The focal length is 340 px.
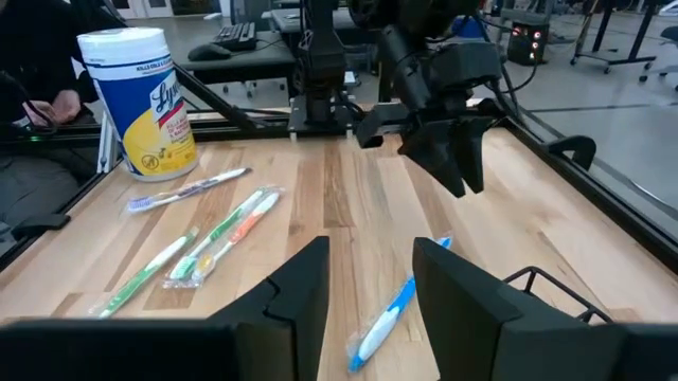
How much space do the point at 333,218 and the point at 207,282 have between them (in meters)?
0.168

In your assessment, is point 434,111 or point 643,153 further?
point 643,153

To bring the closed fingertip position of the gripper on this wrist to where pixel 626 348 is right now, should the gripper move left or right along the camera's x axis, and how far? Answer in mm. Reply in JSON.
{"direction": "right", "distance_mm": 19}

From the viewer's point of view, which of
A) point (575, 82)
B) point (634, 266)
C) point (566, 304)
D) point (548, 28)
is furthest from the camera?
point (548, 28)

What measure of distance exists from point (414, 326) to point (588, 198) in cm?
33.0

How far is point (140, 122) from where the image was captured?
48.8 centimetres

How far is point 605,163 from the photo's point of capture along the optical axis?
89.54 inches

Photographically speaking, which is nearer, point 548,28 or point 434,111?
point 434,111

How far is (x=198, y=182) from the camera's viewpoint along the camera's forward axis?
0.516m

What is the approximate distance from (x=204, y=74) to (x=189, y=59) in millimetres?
70

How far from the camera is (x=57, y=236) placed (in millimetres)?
432

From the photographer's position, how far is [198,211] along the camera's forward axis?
46.9 cm

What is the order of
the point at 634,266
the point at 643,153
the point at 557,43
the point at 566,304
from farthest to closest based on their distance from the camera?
the point at 557,43, the point at 643,153, the point at 634,266, the point at 566,304

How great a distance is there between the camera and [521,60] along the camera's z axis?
173.32 inches

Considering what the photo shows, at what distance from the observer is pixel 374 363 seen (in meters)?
0.279

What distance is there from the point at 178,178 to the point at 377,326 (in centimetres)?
40.7

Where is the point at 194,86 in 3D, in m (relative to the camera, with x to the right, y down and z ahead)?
(-0.258, -0.187, 0.610)

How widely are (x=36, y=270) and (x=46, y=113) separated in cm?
46.6

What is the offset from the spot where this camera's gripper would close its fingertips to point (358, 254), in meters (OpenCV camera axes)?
(0.012, 0.053, 0.279)

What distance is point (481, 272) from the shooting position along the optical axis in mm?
79

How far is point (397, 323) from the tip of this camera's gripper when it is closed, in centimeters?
22.9

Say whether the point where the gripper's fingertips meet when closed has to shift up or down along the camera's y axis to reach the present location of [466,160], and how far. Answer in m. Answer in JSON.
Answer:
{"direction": "up", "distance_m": 0.051}

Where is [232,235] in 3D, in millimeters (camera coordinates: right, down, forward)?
(-130, 54, 418)

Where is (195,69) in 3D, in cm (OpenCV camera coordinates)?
(-39.8, -33.8, 94.8)

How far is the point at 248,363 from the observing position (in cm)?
3.9

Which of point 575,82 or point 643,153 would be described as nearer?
point 643,153

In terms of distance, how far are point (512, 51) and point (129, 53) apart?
16.590ft
